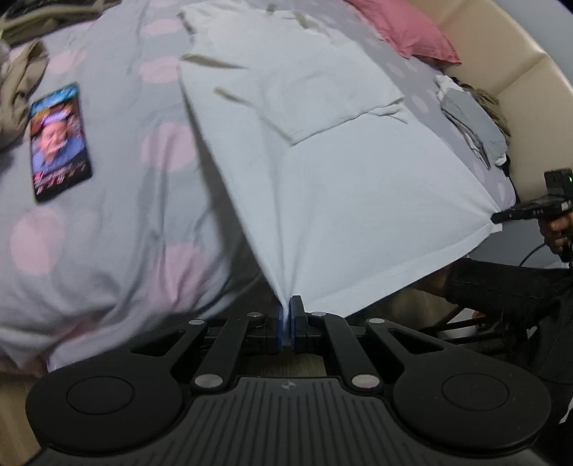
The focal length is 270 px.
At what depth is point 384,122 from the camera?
44.6cm

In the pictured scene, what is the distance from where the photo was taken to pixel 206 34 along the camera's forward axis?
350mm

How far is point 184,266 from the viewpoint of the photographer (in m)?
0.230

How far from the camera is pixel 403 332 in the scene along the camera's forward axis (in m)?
0.085

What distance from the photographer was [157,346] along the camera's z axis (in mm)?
75

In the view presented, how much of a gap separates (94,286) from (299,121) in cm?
31.5

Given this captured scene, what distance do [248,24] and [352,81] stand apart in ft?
0.830

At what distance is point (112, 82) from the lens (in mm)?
249

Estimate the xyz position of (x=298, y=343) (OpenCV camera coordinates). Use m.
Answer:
(0.004, 0.041, 0.099)

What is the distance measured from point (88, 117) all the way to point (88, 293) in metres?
0.204

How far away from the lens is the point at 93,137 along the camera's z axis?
221mm

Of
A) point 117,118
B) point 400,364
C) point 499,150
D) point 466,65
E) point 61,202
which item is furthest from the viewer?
point 466,65

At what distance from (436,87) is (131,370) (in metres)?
1.100

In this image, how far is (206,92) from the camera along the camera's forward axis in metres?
0.290

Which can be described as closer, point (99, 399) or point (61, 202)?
point (99, 399)

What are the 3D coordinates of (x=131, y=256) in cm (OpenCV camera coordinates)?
(-14.0, 1.5, 20.9)

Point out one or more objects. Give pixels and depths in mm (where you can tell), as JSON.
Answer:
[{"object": "phone", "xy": [59, 142]}, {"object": "bedspread", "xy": [107, 222], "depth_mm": 207}, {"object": "cream padded headboard", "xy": [501, 64]}, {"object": "white T-shirt", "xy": [322, 172], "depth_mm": 310}, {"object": "pink pillow", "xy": [404, 28], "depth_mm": 726}]

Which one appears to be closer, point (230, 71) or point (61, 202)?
point (61, 202)
